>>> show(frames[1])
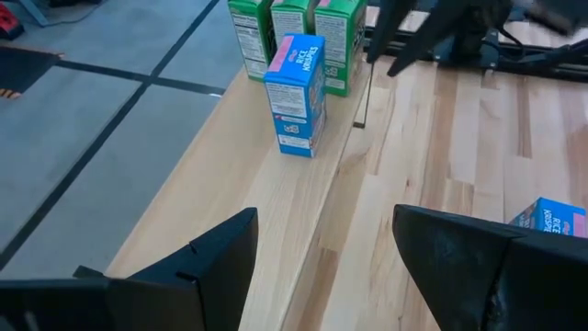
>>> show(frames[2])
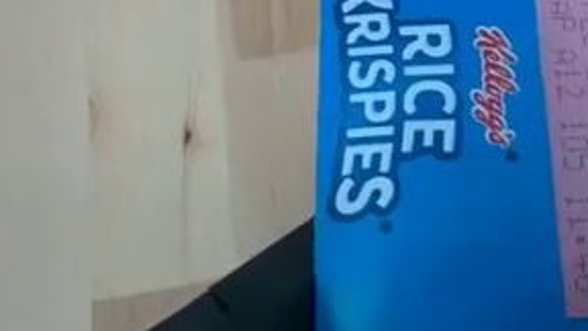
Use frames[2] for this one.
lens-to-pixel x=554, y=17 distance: 8.8 centimeters
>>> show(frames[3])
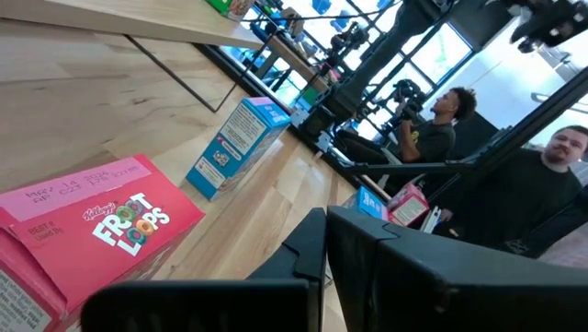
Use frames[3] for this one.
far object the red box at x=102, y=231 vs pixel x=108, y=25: pixel x=108, y=25
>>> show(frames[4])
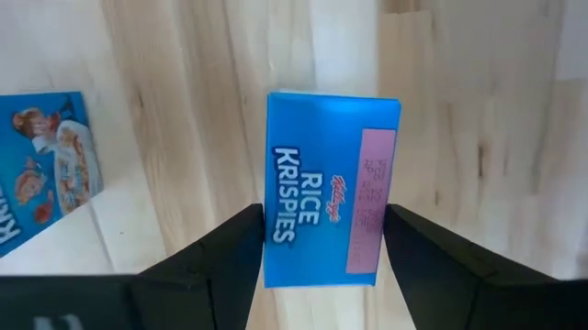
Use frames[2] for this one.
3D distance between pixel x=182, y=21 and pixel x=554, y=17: 17.8 centimeters
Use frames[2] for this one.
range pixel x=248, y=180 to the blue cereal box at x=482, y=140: 14.7 centimeters
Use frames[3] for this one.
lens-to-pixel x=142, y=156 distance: 14.2 centimeters
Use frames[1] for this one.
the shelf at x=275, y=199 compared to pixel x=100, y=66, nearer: the shelf at x=275, y=199
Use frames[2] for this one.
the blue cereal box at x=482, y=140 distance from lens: 8.4 centimeters
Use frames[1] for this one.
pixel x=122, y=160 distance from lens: 166.4 centimeters
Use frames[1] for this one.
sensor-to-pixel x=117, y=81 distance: 205.8 centimeters
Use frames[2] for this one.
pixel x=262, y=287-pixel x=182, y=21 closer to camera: pixel x=262, y=287
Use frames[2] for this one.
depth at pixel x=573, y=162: 8.1 centimeters
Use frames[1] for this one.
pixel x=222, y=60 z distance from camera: 207.4 centimeters
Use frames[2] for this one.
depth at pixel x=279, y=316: 7.3 centimeters
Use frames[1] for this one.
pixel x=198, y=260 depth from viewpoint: 6.7 centimeters
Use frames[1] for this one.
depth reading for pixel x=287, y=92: 28.4 centimeters
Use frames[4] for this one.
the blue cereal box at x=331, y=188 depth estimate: 10.2 centimeters
